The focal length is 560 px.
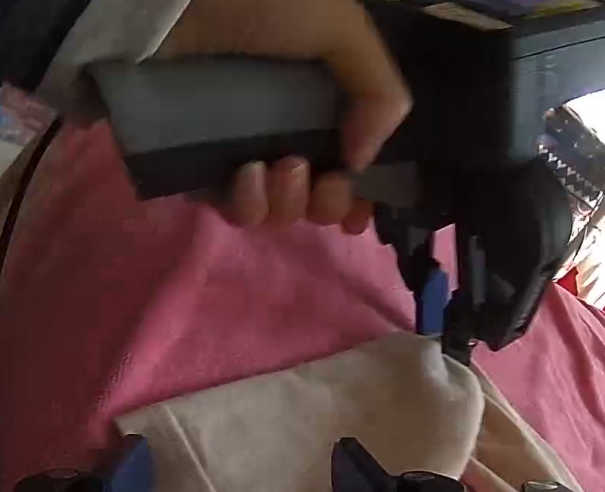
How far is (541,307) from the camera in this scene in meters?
0.441

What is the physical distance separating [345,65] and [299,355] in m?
0.124

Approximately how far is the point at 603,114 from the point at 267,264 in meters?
1.478

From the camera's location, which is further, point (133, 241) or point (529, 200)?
point (133, 241)

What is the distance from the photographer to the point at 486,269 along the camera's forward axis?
0.697ft

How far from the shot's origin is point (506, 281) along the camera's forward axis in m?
0.203

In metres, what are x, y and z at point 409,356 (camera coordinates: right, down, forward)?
(0.048, 0.048, 0.247)

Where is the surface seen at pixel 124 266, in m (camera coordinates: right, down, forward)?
(-0.071, 0.008, 0.219)

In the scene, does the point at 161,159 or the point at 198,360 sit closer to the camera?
the point at 161,159

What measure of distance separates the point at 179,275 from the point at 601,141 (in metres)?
1.418

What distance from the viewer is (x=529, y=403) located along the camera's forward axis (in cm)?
32.8

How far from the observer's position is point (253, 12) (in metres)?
0.151

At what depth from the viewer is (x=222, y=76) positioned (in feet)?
0.498

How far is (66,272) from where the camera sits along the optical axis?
209 millimetres

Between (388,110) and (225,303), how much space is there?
110mm

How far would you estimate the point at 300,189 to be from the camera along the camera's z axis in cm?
17.6

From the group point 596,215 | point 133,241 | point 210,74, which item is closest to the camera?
point 210,74

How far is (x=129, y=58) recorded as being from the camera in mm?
141

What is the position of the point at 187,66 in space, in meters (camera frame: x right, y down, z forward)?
(-0.030, -0.050, 0.148)

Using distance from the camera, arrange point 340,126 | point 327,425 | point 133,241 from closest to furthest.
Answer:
point 340,126 < point 327,425 < point 133,241

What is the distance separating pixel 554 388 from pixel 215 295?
26.7cm

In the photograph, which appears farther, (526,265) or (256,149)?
(526,265)

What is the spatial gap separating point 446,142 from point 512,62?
3.9 cm
